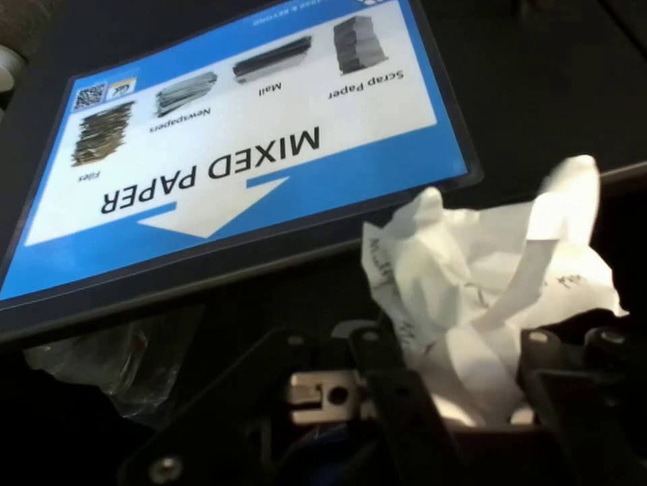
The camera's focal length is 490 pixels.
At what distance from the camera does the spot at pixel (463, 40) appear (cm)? 29.3 cm
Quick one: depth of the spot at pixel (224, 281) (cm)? 25.6 cm
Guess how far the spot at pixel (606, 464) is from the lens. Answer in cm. 7.6 cm
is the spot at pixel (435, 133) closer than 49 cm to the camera yes
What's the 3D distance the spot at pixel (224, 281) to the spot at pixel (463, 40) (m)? 0.197 m
